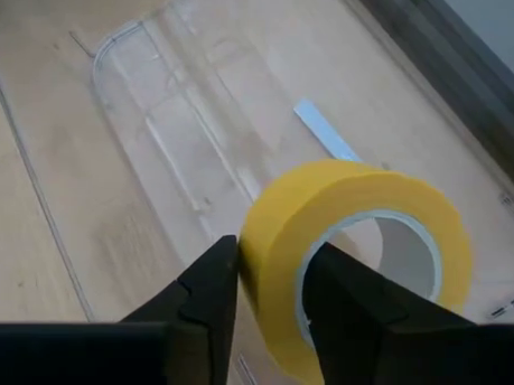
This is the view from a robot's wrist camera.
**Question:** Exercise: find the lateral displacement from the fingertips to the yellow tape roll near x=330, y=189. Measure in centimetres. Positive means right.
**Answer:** +1.3

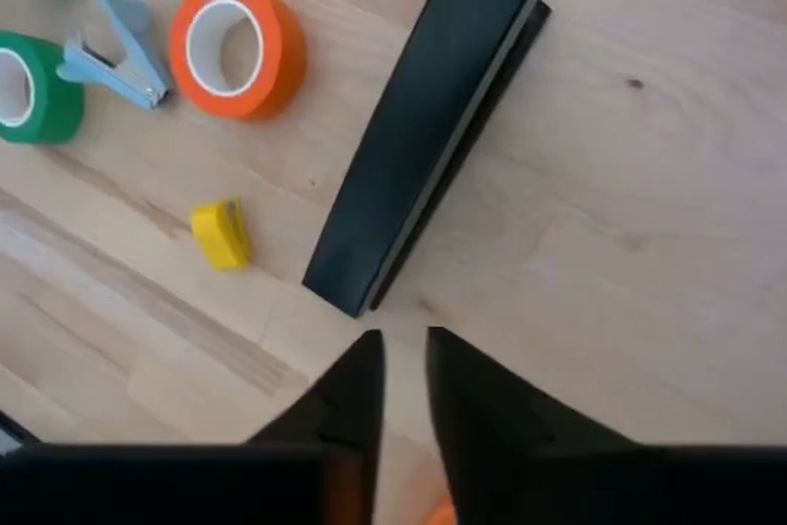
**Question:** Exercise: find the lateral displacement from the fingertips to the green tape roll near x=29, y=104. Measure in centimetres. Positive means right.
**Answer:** -20.2

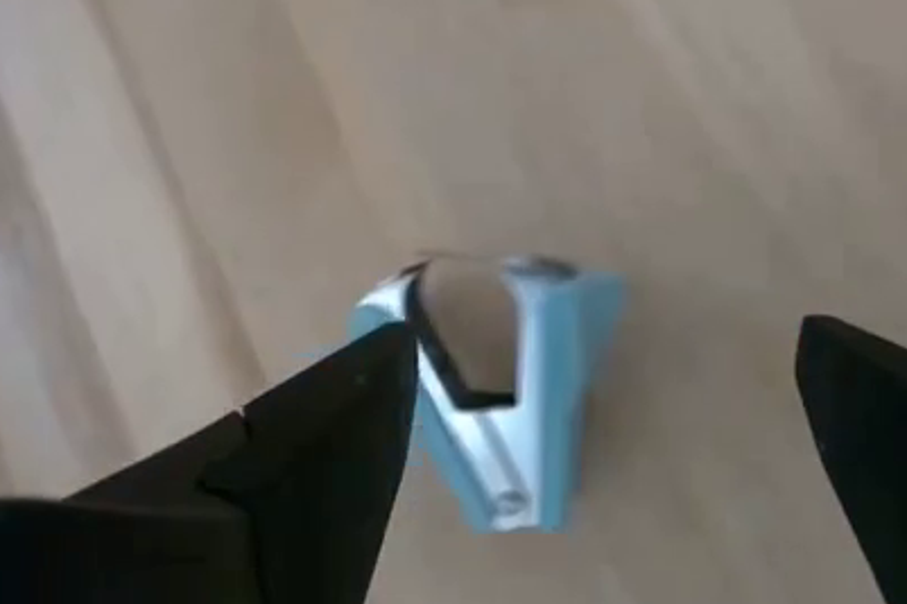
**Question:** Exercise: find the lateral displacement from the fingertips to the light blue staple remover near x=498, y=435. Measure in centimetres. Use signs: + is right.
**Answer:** -1.7

